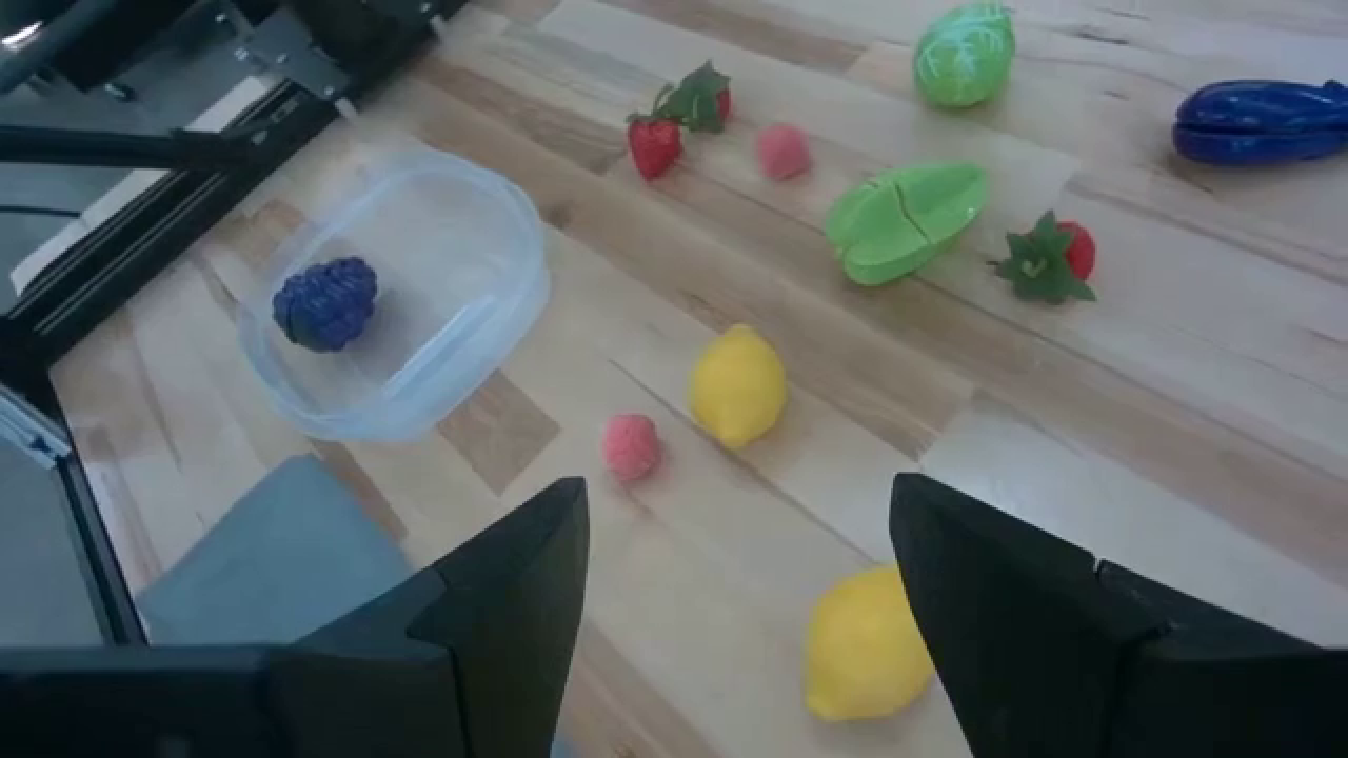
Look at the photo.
Would swinging the camera right bring the green cabbage-like ball closer to the middle of the image?
yes
With the gripper at the image centre, which of its sides is less likely to bump the green pod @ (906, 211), right or left?
left
